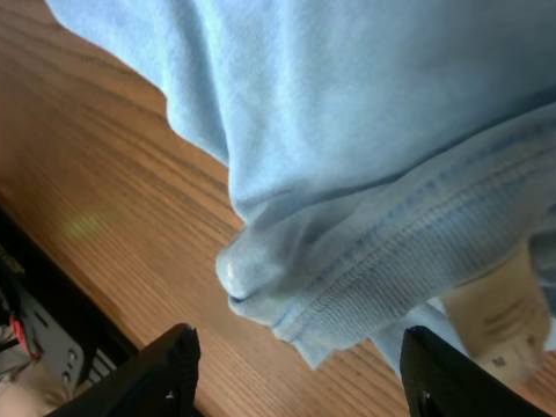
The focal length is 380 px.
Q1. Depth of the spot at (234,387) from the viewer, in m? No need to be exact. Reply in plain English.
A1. From the viewpoint of this photo, the spot at (234,387) is 0.24 metres away.

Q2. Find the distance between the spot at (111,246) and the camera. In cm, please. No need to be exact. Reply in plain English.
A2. The camera is separated from the spot at (111,246) by 25 centimetres.

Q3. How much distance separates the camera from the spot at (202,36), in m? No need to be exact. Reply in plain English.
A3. In camera coordinates, the spot at (202,36) has a depth of 0.13 metres.

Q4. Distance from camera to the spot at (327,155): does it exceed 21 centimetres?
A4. no

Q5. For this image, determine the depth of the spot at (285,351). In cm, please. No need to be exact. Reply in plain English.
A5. From where the picture was taken, the spot at (285,351) is about 20 centimetres away.

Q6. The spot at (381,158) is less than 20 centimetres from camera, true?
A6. yes

